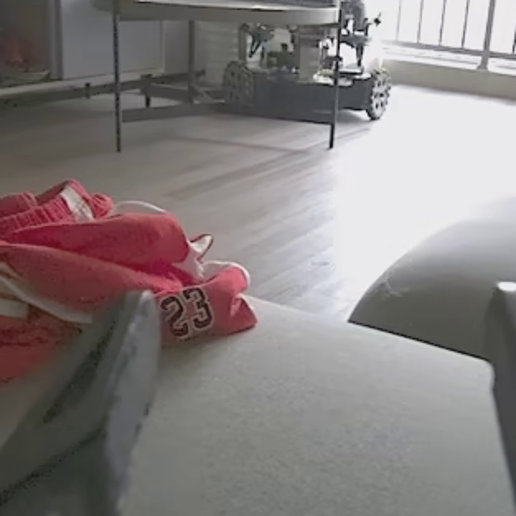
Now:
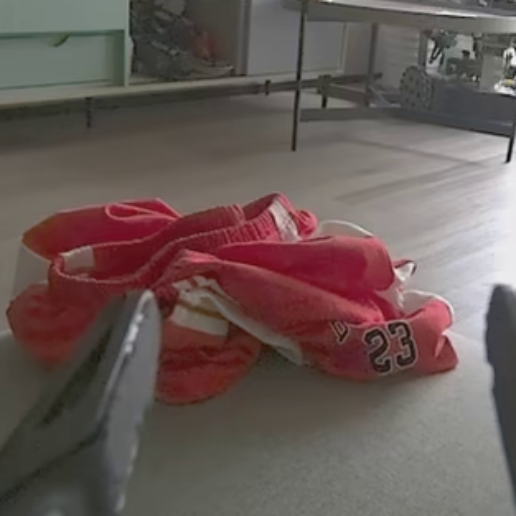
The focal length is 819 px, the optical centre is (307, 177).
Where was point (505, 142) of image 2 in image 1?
[326, 129]
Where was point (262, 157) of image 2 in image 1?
[87, 160]
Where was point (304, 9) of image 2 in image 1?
[116, 9]
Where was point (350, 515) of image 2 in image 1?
[147, 462]
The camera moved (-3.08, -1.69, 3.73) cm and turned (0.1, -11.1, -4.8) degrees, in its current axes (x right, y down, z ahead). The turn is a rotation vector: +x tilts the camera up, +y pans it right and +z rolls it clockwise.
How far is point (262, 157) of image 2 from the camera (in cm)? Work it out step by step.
Same point in image 1: (87, 160)
Lens distortion: small
With the camera's turn undone = (87, 160) rotated by (-0.1, 11.1, 4.8) degrees = (253, 151)
Disparity in x = 253 - 262 = -9 px, too small to triangulate
Depth ≈ 237.3 cm
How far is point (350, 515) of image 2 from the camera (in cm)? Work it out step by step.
Same point in image 1: (147, 462)
Lens distortion: small
With the camera's turn undone = (147, 462) rotated by (-0.1, 11.1, 4.8) degrees = (285, 450)
Disparity in x = 285 - 350 = -65 px
Pixels from centre = 285 - 307 = -22 px
Depth = (focal length × move right - pixels from centre × move ahead) / disparity = (819 × (-3.08) - (-22) × 3.73) / (-65) = (-2522.52 - (-82.06)) / (-65) = -2440.46 / (-65) = 37.5 cm
